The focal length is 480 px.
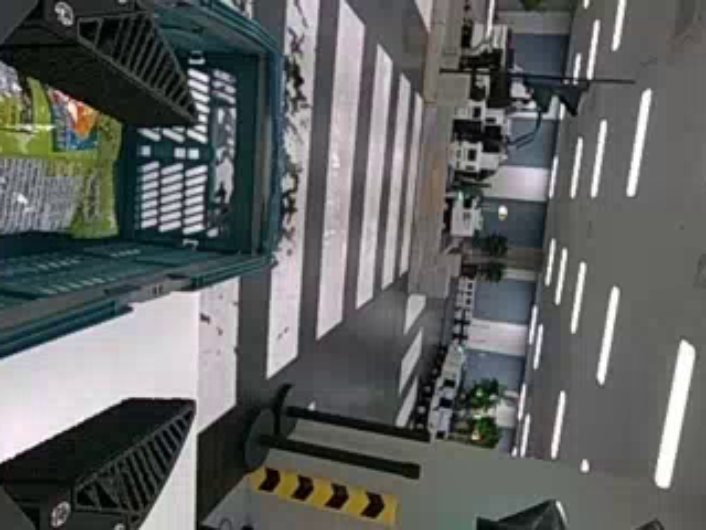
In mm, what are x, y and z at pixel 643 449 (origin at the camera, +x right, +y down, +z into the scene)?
(2683, 1706, 4275)

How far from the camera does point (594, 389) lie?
20.424 ft

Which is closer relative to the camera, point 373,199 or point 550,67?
point 373,199

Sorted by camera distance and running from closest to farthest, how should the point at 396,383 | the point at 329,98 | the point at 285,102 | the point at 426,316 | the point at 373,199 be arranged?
the point at 285,102
the point at 329,98
the point at 373,199
the point at 396,383
the point at 426,316

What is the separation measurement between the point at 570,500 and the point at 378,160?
299.2 centimetres

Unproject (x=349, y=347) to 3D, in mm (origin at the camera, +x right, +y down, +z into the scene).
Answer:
(-23, 718, 4172)

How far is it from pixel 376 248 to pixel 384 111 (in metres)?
1.274

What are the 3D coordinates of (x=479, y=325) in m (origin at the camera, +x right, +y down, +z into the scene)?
(3.787, 1.804, 14.102)

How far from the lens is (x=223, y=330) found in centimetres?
214.3

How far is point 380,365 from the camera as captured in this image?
5.597 meters

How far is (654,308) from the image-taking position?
14.667 feet

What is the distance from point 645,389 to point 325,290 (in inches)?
130.57

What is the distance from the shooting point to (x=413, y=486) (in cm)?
254.8

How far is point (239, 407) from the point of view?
93.45 inches

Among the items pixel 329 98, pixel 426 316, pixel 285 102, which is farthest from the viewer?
pixel 426 316

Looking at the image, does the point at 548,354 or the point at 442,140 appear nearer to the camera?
the point at 442,140

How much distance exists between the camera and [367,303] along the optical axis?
181.48 inches

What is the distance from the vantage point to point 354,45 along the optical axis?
3319 millimetres

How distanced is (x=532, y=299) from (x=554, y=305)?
10.913ft

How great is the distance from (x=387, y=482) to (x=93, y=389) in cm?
237.9

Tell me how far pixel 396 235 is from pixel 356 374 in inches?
68.63

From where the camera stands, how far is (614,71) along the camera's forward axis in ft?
24.073

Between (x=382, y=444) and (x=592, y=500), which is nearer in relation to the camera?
(x=592, y=500)
